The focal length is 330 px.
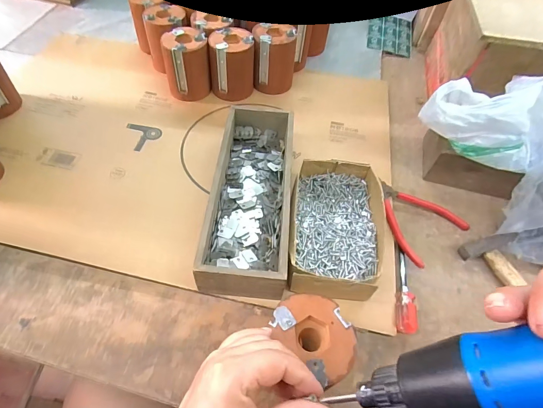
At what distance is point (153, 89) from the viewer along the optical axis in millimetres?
619

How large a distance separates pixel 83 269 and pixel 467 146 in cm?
53.5

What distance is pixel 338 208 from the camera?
0.465 meters

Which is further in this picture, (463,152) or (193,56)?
(193,56)

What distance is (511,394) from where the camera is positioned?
0.434ft

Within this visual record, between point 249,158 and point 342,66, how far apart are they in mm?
349

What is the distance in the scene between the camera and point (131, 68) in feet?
2.116

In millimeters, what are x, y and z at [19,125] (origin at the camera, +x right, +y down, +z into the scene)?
(-428, -132, 525)

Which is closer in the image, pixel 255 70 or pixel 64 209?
pixel 64 209

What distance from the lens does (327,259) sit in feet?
1.278

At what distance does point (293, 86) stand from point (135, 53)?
34.2 cm

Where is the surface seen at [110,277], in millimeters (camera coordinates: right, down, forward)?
(-205, 93, 403)

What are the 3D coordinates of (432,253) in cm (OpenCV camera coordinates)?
(21.7, 6.7, 46.4)

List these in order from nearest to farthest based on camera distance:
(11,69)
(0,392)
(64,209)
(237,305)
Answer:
(237,305)
(64,209)
(0,392)
(11,69)

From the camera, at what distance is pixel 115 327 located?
37.2cm

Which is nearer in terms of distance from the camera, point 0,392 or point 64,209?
point 64,209

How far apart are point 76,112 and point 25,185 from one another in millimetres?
168

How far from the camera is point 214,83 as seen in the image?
0.599m

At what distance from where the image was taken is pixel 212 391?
0.628 feet

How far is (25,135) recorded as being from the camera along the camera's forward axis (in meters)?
0.513

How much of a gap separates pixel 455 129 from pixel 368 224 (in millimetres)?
173

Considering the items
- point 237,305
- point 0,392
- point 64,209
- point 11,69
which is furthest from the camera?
point 11,69

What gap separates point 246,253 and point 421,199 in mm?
289
